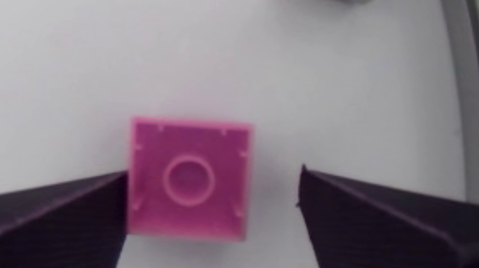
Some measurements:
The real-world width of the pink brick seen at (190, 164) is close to 3cm.
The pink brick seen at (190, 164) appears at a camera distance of 10cm.
